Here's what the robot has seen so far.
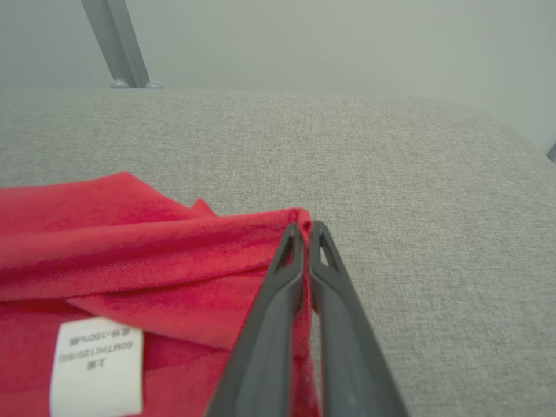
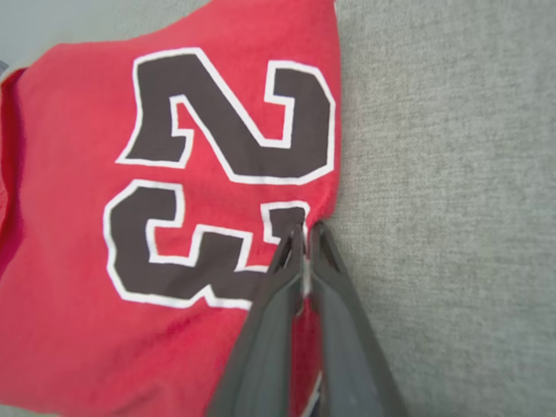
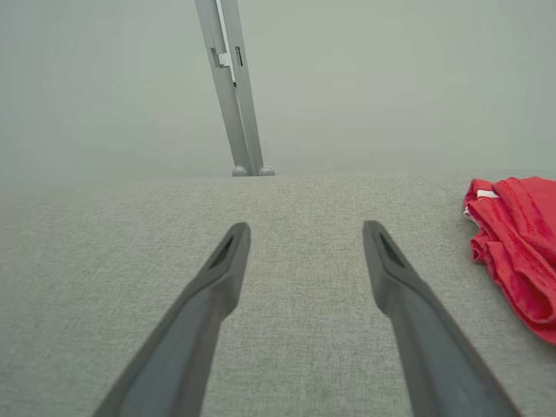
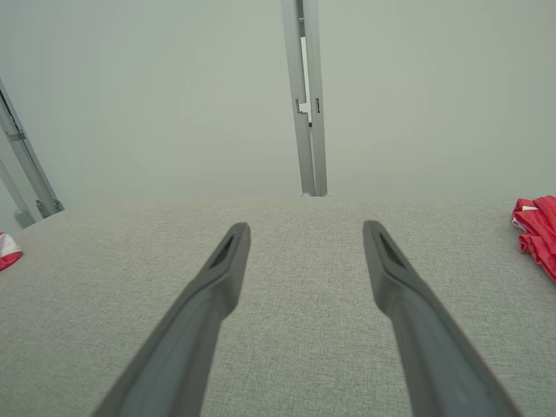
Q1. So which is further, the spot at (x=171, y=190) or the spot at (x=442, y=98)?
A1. the spot at (x=171, y=190)

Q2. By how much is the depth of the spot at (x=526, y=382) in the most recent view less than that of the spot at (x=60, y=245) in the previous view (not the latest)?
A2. 4.7 inches

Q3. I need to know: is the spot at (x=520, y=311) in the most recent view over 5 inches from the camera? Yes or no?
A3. yes

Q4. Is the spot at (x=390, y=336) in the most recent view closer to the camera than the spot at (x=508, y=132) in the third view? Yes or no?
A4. yes

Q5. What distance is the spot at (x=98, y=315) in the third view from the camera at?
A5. about 8.7 inches

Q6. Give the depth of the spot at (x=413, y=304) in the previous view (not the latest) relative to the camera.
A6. about 2.8 inches

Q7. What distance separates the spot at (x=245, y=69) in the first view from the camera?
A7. about 21.5 inches

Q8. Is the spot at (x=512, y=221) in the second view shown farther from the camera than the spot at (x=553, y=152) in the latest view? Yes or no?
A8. no

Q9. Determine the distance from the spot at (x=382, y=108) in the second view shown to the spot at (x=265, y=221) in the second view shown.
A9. about 2.3 inches

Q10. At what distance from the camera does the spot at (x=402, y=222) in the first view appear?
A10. about 6.5 inches

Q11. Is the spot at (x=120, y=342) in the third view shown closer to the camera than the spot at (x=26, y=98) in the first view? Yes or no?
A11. yes

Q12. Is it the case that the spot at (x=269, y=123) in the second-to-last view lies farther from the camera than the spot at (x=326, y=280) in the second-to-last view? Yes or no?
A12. yes

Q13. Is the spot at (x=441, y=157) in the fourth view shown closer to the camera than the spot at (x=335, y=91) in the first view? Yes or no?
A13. no

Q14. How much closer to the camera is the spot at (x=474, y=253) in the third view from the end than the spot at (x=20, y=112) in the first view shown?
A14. 6.4 inches

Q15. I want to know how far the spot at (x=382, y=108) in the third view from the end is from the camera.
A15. about 3.9 inches

